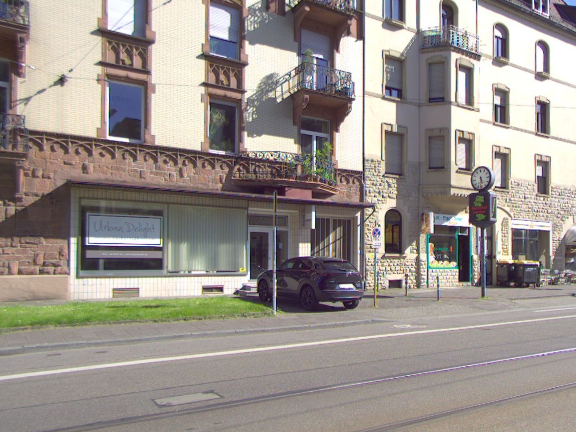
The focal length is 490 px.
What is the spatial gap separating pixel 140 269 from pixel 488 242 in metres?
18.2

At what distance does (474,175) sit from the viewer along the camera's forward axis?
1949 centimetres

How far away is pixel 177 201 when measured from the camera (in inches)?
705

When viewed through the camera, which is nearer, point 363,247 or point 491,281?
point 363,247

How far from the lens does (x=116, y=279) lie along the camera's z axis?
1667 centimetres

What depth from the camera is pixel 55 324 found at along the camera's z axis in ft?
34.0

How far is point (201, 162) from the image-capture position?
60.1ft

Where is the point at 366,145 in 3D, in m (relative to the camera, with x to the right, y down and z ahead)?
(3.54, -3.03, 21.92)

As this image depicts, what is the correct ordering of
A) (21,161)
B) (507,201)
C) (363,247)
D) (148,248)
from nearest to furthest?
(21,161), (148,248), (363,247), (507,201)

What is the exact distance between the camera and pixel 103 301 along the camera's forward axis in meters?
12.8

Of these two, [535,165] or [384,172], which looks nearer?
[384,172]

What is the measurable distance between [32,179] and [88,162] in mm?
1675

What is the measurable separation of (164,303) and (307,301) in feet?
13.1

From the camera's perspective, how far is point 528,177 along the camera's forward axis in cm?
2747

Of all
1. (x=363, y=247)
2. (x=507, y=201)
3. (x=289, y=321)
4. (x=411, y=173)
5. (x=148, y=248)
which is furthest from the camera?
(x=507, y=201)

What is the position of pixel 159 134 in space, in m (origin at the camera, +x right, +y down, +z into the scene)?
(-4.42, -2.70, 17.65)

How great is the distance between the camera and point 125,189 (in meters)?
17.0

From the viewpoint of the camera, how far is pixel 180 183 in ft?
55.8

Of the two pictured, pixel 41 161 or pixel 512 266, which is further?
pixel 512 266

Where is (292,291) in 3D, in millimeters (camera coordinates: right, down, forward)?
(164, 2215, 14778)

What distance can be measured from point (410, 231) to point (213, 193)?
31.9ft

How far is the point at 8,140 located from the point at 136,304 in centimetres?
699

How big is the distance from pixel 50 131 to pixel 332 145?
10.5 metres
